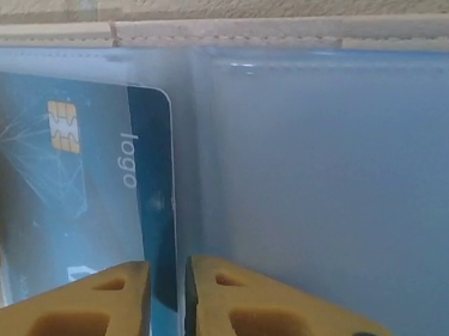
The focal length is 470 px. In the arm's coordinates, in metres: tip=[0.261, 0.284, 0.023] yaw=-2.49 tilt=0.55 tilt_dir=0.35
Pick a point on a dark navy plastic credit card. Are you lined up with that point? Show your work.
Dark navy plastic credit card: at (83, 172)
Where the gripper would land: (188, 261)
Gap right in the image ≈ -0.027 m
Gap up in the image ≈ 0.014 m
Image right, in the arm's axes = (cos(yaw), sin(yaw)) = (cos(-2.49), sin(-2.49)) = (-0.795, -0.606)
Image up, in the arm's axes = (-sin(yaw), cos(yaw)) = (0.606, -0.795)
Move = gap right × image right + gap up × image up = -0.027 × (-0.795, -0.606) + 0.014 × (0.606, -0.795) = (0.030, 0.005) m
New position = tip + move = (0.261, 0.284) + (0.030, 0.005) = (0.291, 0.289) m
Length of the move = √(0.030² + 0.005²) = 0.030 m
Lined up (within 0.02 m)? 0.030 ≥ 0.02, so no
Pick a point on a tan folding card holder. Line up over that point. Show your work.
Tan folding card holder: at (363, 184)
Where the gripper would land: (188, 261)
Gap right in the image ≈ 0.032 m
Gap up in the image ≈ 0.025 m
Image right, in the arm's axes = (cos(yaw), sin(yaw)) = (cos(-2.49), sin(-2.49)) = (-0.795, -0.606)
Image up, in the arm's axes = (-sin(yaw), cos(yaw)) = (0.606, -0.795)
Move = gap right × image right + gap up × image up = 0.032 × (-0.795, -0.606) + 0.025 × (0.606, -0.795) = (-0.010, -0.039) m
New position = tip + move = (0.261, 0.284) + (-0.010, -0.039) = (0.251, 0.245) m
Length of the move = √((-0.010)² + (-0.039)²) = 0.040 m
Lined up already (within 0.02 m)? 0.040 ≥ 0.02, so no
